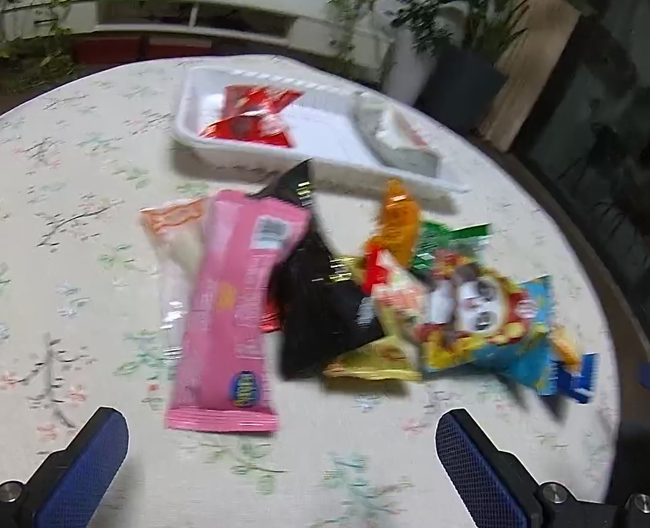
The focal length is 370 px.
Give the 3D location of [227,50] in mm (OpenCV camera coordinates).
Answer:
(-480, -1168, 1733)

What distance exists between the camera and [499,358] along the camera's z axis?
208mm

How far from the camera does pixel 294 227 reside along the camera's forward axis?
18.2 centimetres

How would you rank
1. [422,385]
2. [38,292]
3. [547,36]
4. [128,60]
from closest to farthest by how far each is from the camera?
[38,292]
[422,385]
[128,60]
[547,36]

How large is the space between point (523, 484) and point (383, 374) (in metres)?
0.12

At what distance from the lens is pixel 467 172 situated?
469 mm

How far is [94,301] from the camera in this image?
16.4 cm

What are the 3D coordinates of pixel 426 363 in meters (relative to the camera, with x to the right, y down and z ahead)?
(0.057, 0.054, 0.198)

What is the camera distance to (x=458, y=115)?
210.4 centimetres

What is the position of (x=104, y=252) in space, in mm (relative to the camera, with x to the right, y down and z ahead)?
(-125, -9, 187)

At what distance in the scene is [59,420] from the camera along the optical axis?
118mm

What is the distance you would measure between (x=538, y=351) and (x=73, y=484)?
23.9cm

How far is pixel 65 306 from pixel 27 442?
74 mm

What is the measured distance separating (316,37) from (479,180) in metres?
1.60

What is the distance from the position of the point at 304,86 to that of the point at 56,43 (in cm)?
169.3

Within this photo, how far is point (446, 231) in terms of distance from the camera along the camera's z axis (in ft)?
0.98

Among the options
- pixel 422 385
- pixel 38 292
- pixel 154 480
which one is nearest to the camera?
pixel 154 480

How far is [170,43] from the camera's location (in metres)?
1.58

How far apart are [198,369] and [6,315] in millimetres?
109

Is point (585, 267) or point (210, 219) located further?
point (585, 267)

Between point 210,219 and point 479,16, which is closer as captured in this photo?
point 210,219

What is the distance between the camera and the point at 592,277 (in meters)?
1.71

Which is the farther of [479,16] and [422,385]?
[479,16]
